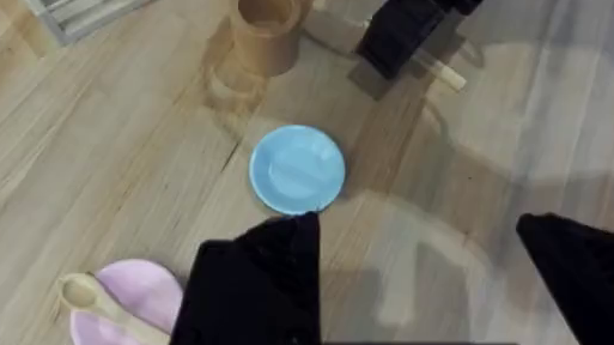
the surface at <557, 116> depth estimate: 411mm
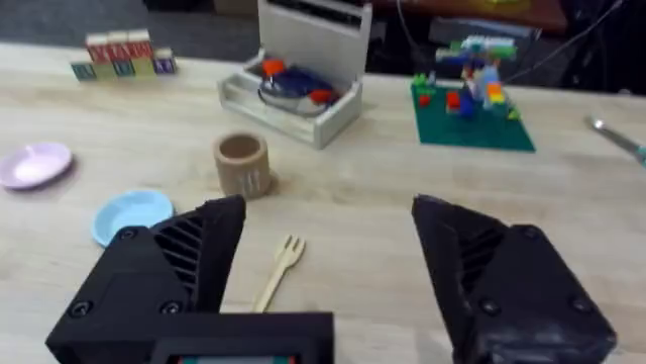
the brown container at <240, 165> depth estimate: 393mm
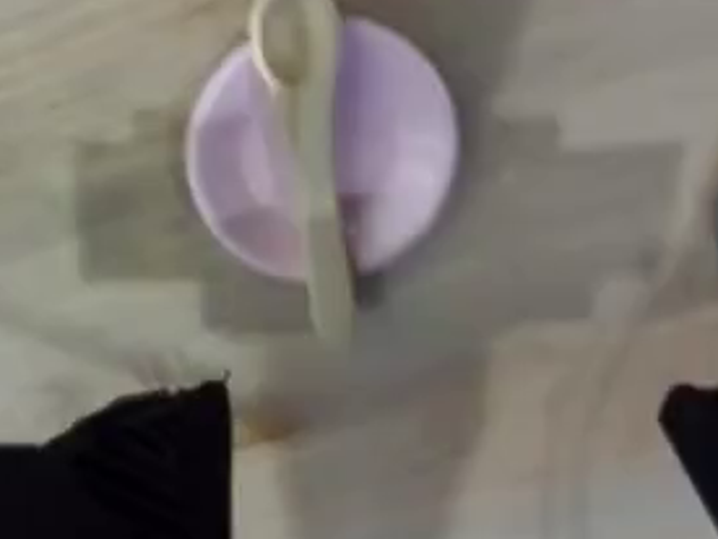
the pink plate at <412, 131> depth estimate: 285mm
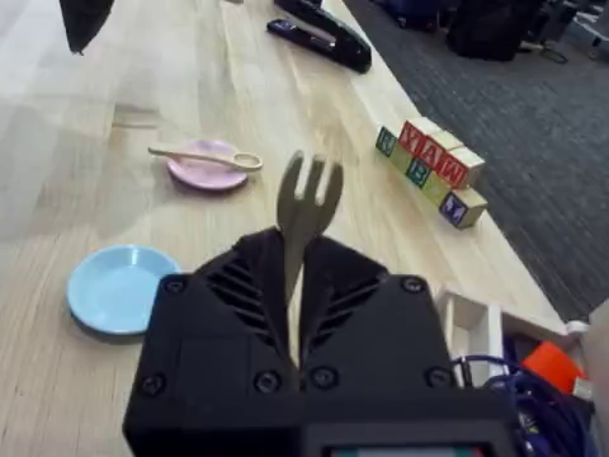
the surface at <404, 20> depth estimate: 3698mm
